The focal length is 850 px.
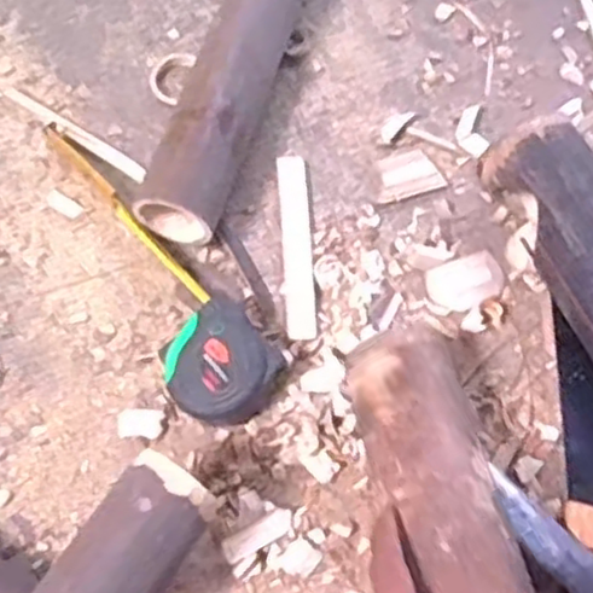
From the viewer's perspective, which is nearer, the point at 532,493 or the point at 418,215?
the point at 532,493

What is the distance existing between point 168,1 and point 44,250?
0.269 metres

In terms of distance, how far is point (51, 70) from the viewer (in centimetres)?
74.5

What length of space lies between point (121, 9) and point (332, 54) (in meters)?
0.194

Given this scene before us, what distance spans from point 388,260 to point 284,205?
9.7 centimetres

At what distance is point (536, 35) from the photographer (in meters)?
0.809

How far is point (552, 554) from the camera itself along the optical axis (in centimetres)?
58.5

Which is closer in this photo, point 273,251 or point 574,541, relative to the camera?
point 574,541

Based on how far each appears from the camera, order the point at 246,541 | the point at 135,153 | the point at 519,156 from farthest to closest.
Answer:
the point at 135,153
the point at 519,156
the point at 246,541

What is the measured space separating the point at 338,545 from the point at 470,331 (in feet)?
0.641

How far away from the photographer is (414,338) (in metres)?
0.587

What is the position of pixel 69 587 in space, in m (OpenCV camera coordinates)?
(-0.129, 0.165, 0.481)

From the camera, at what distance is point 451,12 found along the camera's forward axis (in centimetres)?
80.8

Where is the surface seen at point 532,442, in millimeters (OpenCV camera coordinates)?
(178, 110, 644)

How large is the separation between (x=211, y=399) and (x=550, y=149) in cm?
31.6

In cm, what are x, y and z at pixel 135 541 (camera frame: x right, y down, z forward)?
(-9.4, 14.3, 49.4)

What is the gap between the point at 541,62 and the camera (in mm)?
799

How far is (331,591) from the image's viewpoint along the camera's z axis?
595 mm

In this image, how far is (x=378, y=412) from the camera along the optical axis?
560mm

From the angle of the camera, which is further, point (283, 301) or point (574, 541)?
point (283, 301)

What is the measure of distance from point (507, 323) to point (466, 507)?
221mm

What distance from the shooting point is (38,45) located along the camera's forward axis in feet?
2.473

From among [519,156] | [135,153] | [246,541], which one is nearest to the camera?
[246,541]
